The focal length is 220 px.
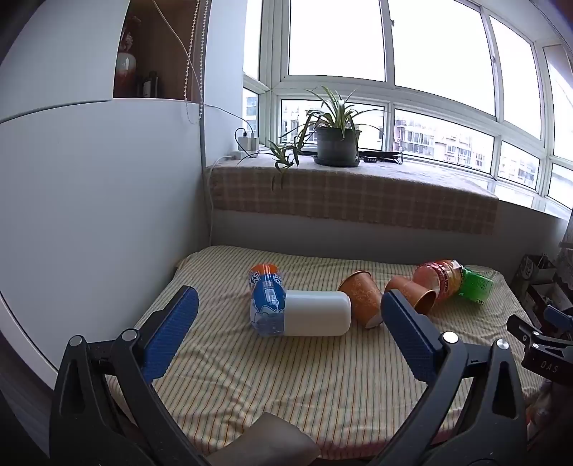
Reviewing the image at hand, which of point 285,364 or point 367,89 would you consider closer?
point 285,364

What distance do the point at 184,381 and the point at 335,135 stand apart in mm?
669

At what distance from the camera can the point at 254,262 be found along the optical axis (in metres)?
0.51

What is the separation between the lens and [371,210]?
56.5cm

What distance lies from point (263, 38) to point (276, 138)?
666 mm

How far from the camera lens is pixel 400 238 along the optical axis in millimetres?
574

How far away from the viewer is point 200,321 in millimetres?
332

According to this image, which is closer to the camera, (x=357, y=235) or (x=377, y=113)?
(x=357, y=235)

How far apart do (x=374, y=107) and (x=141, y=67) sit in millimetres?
1193

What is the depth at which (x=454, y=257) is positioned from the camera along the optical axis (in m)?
0.55

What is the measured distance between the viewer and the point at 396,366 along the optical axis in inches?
9.82

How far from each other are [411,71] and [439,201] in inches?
40.43

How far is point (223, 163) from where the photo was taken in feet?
2.13

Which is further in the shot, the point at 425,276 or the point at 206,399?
the point at 425,276

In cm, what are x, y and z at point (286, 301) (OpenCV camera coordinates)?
(-0.1, 10.4, 29.9)

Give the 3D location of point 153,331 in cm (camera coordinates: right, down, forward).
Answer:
(-5.2, 4.0, 6.6)

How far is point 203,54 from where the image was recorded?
448 mm

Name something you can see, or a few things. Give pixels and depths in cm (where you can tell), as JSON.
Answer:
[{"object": "blue-labelled cup", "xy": [266, 301], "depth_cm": 30.6}, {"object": "white cup", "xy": [317, 313], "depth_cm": 28.9}, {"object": "white cabinet wall", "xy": [90, 197]}]
